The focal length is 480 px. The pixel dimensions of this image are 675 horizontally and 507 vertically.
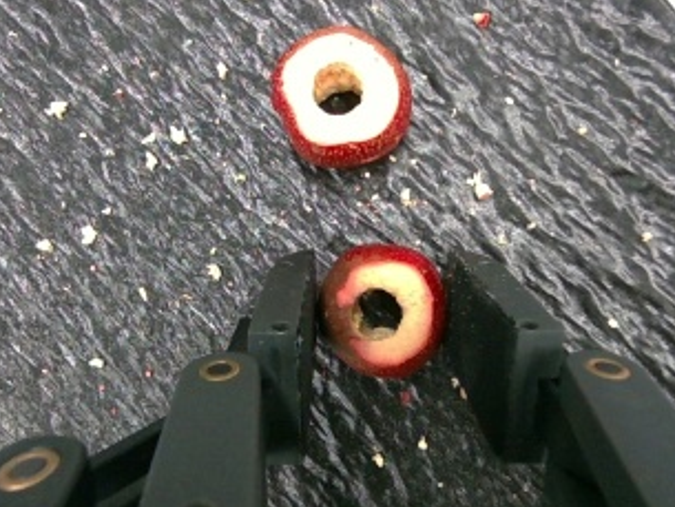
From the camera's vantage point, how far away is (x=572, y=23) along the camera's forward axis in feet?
0.348

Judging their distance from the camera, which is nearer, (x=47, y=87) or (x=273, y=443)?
(x=273, y=443)

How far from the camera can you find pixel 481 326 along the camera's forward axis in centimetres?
8.1

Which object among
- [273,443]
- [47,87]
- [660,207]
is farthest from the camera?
[47,87]

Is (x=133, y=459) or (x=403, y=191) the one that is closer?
(x=133, y=459)

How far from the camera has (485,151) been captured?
11.3 centimetres

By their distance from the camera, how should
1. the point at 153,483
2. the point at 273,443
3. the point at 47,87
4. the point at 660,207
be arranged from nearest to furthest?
1. the point at 153,483
2. the point at 273,443
3. the point at 660,207
4. the point at 47,87

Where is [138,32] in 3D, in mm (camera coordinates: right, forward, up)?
(-51, 122, 56)

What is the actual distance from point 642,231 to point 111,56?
0.134 metres

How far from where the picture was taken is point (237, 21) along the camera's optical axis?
120 mm

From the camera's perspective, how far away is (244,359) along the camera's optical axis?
0.227 feet

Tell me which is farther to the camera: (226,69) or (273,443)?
(226,69)

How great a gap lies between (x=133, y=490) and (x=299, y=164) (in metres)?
0.081

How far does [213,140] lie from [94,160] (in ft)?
0.104

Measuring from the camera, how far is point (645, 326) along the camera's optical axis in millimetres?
102

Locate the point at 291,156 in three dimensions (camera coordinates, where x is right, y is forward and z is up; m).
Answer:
(-0.012, 0.121, 0.024)

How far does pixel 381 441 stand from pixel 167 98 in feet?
0.331

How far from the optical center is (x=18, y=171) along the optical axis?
0.407ft

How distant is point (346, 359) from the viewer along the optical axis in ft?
0.285

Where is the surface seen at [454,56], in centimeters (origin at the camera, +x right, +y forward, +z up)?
(2.8, 11.3, 4.7)

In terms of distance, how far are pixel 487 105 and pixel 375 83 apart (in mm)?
30

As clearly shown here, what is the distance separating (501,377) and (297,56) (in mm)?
74

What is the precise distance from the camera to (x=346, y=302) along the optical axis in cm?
8.5
